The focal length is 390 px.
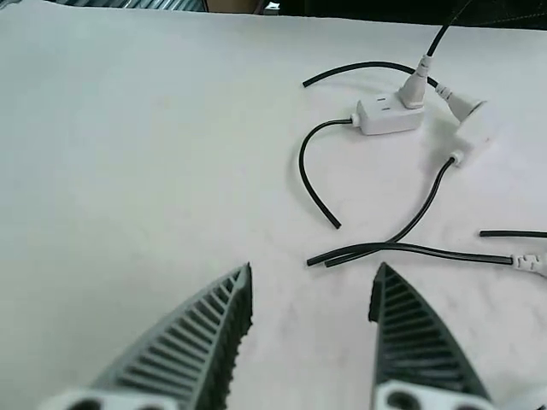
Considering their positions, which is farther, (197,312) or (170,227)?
(170,227)

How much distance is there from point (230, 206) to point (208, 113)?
10.8cm

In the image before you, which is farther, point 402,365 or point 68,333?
point 68,333

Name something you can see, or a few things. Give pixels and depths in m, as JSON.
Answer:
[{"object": "socket", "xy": [385, 116], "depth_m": 0.302}, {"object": "seated plug", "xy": [416, 80], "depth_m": 0.290}, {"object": "loose plug", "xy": [466, 107], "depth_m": 0.295}]

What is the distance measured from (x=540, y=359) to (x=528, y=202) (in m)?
0.109

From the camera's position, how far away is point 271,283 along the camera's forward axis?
24.8cm

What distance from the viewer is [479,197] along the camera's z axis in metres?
0.275

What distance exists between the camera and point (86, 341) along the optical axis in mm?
235

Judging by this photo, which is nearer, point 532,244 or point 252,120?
point 532,244

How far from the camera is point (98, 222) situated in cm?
28.6

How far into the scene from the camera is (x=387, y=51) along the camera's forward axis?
382 mm

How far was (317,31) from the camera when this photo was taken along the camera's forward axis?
0.412 meters

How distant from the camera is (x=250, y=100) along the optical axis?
35.5cm

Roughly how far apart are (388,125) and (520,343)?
17.4cm

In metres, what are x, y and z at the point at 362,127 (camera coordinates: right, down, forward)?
(0.072, -0.062, 0.312)

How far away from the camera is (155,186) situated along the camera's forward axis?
30.3cm

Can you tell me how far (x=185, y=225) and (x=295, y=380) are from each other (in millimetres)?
130

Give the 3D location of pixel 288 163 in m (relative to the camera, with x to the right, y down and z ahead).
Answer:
(0.011, -0.033, 0.307)
